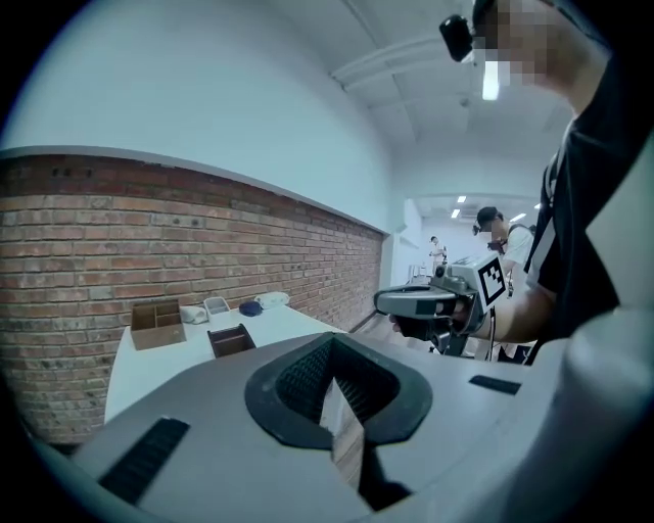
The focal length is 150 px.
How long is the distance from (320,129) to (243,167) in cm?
66.5

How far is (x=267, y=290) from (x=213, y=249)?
36.7 centimetres

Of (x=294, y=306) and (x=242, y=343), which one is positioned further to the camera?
(x=294, y=306)

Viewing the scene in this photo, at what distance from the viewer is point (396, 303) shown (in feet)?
0.58

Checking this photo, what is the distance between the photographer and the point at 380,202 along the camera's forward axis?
180.9 centimetres

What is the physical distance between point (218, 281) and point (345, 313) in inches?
50.10

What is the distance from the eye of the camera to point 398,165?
83.38 inches

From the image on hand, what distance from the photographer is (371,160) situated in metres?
1.52

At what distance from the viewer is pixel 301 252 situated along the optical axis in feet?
3.38

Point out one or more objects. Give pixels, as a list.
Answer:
- table (153, 369)

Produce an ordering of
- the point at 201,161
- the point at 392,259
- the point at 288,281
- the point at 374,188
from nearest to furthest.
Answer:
1. the point at 201,161
2. the point at 288,281
3. the point at 374,188
4. the point at 392,259

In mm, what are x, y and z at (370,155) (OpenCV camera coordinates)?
(476, -1187, 1510)

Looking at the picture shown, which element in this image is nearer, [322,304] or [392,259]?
[322,304]

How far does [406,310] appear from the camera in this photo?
17.2 cm

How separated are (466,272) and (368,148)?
181.7 centimetres

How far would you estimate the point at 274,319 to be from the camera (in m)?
0.64

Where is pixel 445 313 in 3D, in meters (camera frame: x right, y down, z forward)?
(0.151, 0.068, 0.166)

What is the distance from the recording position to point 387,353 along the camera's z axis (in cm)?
8.0
